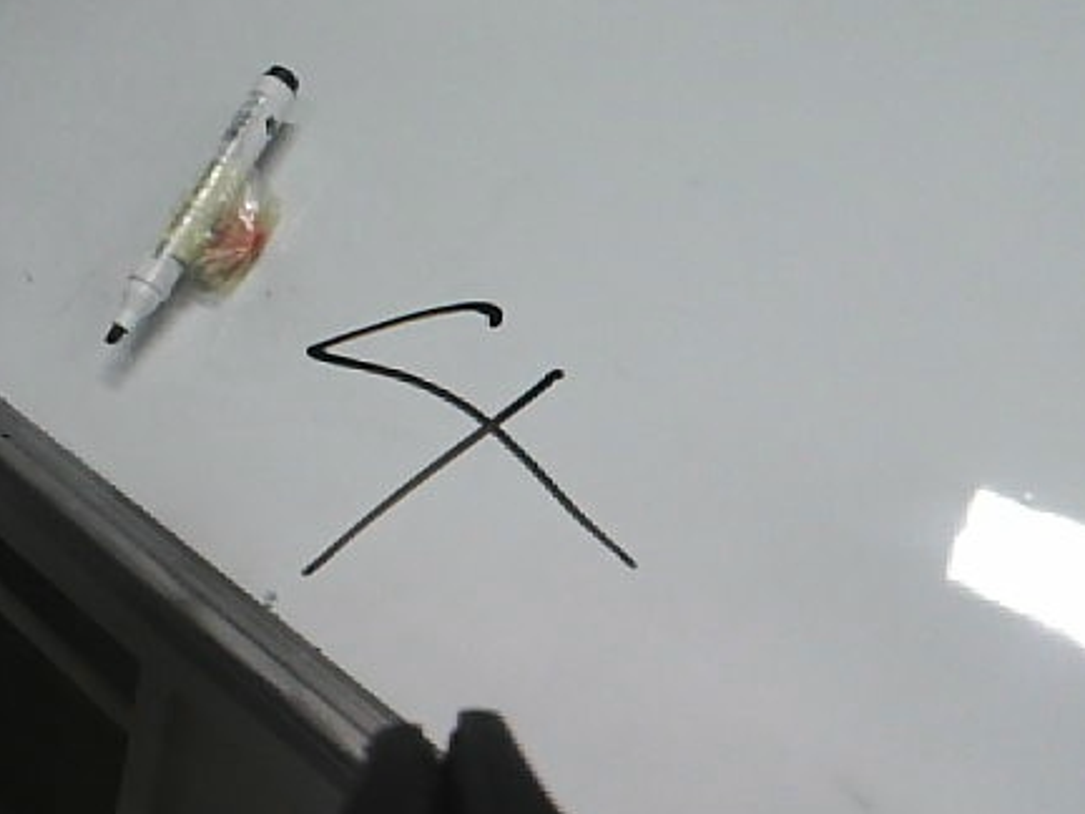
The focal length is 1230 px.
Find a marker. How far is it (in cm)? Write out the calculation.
Location: (254, 124)
Edges: (115, 342), (290, 72)
Span in pixels = √((290 - 115)² + (342 - 72)²) = 322 px
True span ≈ 12.7 cm
Depth = focal length · true span / span in pixels = 1230 · 12.7 / 322 = 48.5 cm
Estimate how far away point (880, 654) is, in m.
0.331
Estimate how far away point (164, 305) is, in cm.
47.1
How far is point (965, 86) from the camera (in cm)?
40.8
